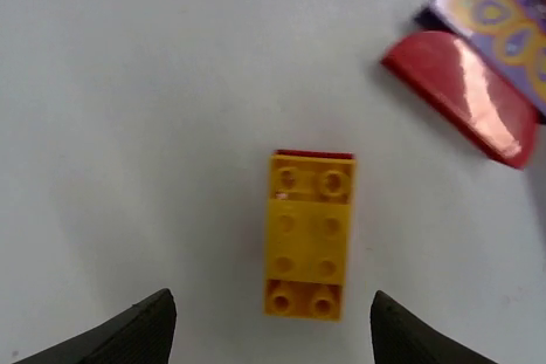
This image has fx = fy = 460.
1. Which side of the yellow studded lego at <311, 184>, right or left in the camera view, faces away from the red half-round lego at <432, 61>?
1) right
2) left
2)
2. Which has fewer pixel columns between it and the image's right edge: the yellow studded lego at <311, 184> or the red half-round lego at <432, 61>?
1) the yellow studded lego
2) the red half-round lego
2)
